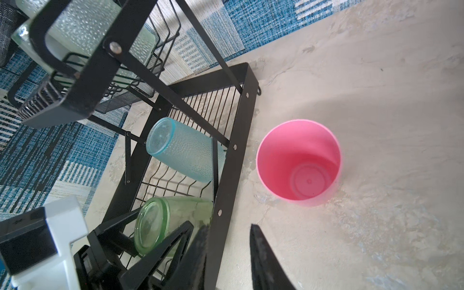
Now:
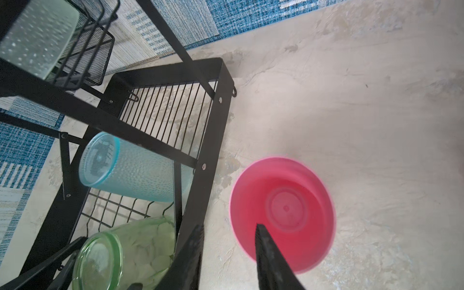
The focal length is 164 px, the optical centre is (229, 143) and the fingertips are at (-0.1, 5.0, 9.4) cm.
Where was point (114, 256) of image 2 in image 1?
[163, 214]
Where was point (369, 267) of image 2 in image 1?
[394, 227]
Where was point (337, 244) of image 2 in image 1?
[359, 209]
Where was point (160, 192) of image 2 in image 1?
[200, 169]
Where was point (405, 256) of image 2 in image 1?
[431, 216]
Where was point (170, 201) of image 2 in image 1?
[207, 180]
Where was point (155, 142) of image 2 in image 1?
[200, 118]
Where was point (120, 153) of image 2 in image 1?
[175, 130]
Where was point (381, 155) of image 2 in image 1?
[401, 127]
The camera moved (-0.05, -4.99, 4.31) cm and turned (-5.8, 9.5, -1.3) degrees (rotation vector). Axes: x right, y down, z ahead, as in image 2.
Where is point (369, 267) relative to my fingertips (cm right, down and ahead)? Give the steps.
Same point in image 1: (394, 227)
Lens distortion: small
Corrected for the turn = (394, 227) rotated by (5.8, -9.5, 1.3) degrees = (340, 201)
Disparity in y = 201 − 267 = -66 px
Pixels from centre = 201 − 143 = 58 px
Depth = (focal length × move down − pixels from centre × move ahead) / disparity = (164 × (-4.99) − 58 × 4.31) / (-66) = (-818.36 − 249.98) / (-66) = -1068.34 / (-66) = 16.2 cm
Right of the camera ≈ 13.9 cm
Down from the camera ≈ 11.5 cm
From the fingertips = (right, down, depth) − fingertips = (13.9, 11.5, 16.2) − (-0.1, 5.0, 9.4) = (14.0, 6.5, 6.8) cm
Would closing now pinch that exact spot? no
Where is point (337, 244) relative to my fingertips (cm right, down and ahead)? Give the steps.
Same point in image 1: (359, 209)
Lens distortion: small
Corrected for the turn = (359, 209) rotated by (5.8, -9.5, 1.3) degrees = (315, 187)
Disparity in y = 187 − 244 = -57 px
Pixels from centre = 187 − 143 = 44 px
Depth = (focal length × move down − pixels from centre × move ahead) / disparity = (164 × (-4.99) − 44 × 4.31) / (-57) = (-818.36 − 189.64) / (-57) = -1008 / (-57) = 17.7 cm
Right of the camera ≈ 11.7 cm
Down from the camera ≈ 10.3 cm
From the fingertips = (right, down, depth) − fingertips = (11.7, 10.3, 17.7) − (-0.1, 5.0, 9.4) = (11.8, 5.3, 8.3) cm
Would closing now pinch that exact spot? no
